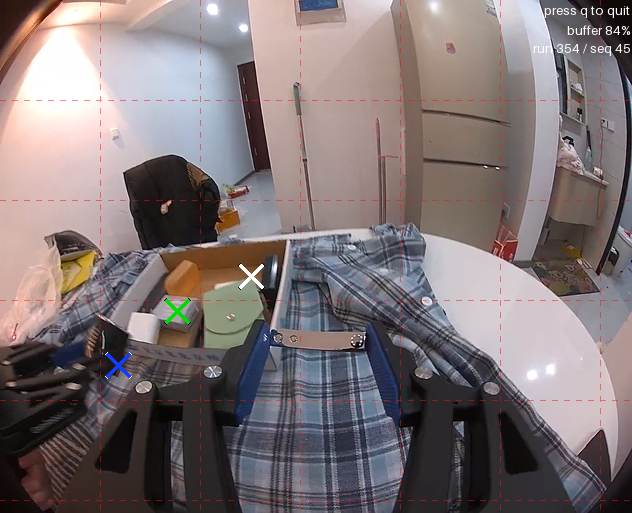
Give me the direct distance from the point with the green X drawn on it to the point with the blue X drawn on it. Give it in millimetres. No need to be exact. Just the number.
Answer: 141
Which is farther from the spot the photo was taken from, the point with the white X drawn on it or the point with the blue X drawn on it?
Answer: point with the white X drawn on it
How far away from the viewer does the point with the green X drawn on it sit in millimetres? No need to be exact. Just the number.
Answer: 275
